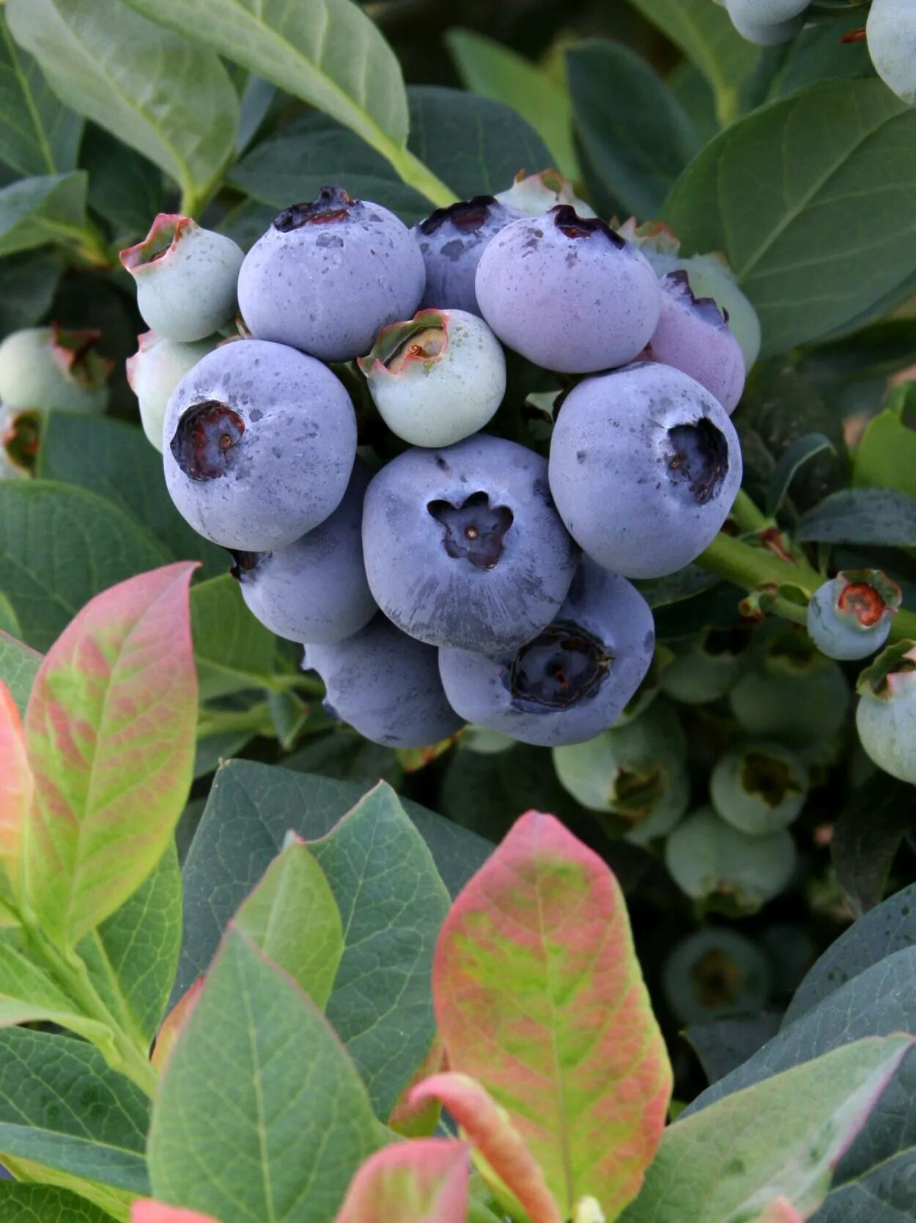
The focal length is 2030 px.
Please report how much more distance separates the camera from point x=720, y=181 than from the blueberry at x=466, y=545.
48 mm
Along the viewing direction, how far away is the variegated pink and green leaf at x=108, y=750?
148 mm
Quick check: how far is the blueberry at x=466, y=545 from point x=464, y=380?
13 mm
What's the as-the-crow-flies distance from the pale green unripe fruit at x=435, y=377 to the variegated pink and green leaf at x=108, y=750?
40 mm
How much distance separates the camera from the pale green unripe fruit at x=435, y=377?
163 mm
is the camera less than 350 mm away from point x=193, y=402
yes
Distance of point x=464, y=380 from the lens?
164 mm
